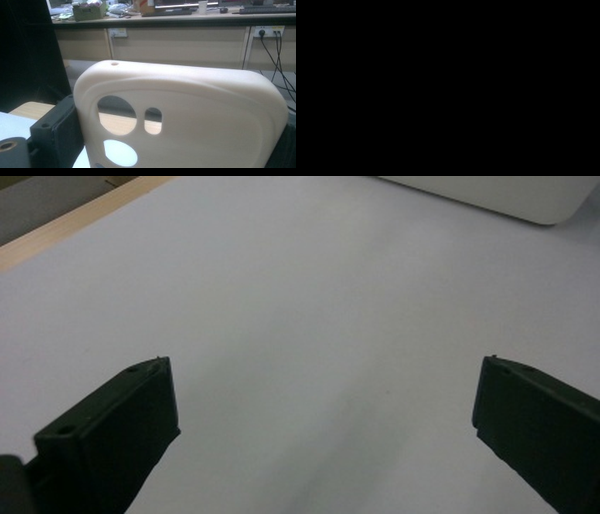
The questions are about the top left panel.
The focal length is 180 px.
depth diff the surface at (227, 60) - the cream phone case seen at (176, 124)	140.6 cm
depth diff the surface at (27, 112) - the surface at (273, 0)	-96.6 cm
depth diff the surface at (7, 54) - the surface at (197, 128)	119.3 cm
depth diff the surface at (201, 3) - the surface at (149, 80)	141.4 cm
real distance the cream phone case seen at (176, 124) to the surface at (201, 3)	162.4 cm
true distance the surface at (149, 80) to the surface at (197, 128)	2.7 cm
